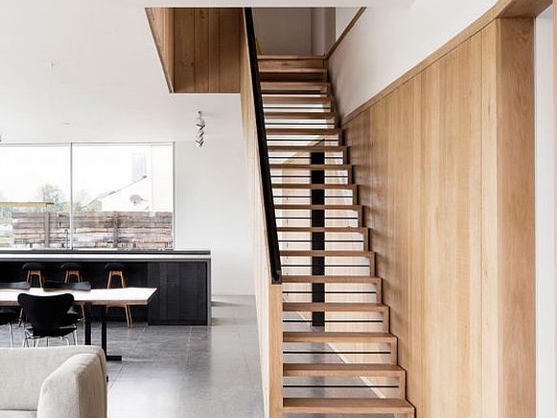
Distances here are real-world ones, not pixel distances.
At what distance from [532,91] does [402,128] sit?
5.39 feet

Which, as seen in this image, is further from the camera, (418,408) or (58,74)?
(58,74)

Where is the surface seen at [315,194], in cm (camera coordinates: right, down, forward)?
(40, -17, 803)

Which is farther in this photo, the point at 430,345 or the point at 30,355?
the point at 430,345

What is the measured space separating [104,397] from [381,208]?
9.25 ft

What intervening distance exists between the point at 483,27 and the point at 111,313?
7.00 m

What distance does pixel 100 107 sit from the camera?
28.8ft

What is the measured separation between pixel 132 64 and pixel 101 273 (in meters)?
3.99

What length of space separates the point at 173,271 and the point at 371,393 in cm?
424

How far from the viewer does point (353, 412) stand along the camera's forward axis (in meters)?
4.92

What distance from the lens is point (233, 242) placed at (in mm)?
12716

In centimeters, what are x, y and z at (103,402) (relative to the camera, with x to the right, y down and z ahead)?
(-102, 112, 401)

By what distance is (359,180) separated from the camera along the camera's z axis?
22.1 ft

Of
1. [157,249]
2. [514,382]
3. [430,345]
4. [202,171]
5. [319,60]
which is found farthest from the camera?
[202,171]

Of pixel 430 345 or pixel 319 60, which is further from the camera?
pixel 319 60

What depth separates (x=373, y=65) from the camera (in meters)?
5.98

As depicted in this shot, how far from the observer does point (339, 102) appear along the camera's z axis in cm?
749

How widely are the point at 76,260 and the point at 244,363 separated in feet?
11.8

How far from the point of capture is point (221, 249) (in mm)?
12694

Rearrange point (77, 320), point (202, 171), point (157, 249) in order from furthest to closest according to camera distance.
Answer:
1. point (202, 171)
2. point (157, 249)
3. point (77, 320)

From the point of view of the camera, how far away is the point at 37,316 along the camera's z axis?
235 inches

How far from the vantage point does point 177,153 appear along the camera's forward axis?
12640 mm

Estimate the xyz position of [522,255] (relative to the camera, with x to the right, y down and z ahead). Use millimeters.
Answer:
(1166, 222, 3597)
